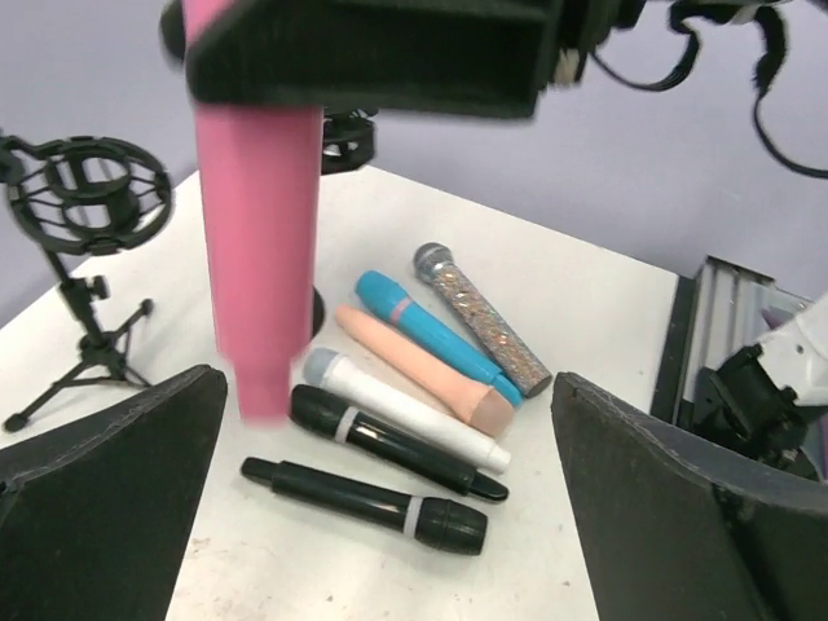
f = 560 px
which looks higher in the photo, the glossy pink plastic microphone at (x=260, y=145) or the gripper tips The glossy pink plastic microphone at (x=260, y=145)
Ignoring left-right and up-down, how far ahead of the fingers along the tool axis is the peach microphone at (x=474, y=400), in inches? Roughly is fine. ~8 in
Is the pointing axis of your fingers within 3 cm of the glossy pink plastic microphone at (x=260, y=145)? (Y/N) N
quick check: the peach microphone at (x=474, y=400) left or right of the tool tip Right
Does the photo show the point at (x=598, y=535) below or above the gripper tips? Below
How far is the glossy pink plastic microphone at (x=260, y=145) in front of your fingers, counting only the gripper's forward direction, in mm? ~33 mm
